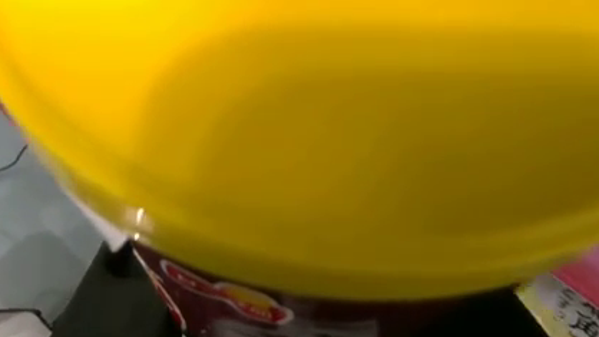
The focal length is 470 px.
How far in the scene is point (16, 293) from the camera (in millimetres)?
1061

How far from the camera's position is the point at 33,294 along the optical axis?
3.498 ft

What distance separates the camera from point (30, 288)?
106.9cm

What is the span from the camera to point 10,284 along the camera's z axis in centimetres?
106.4
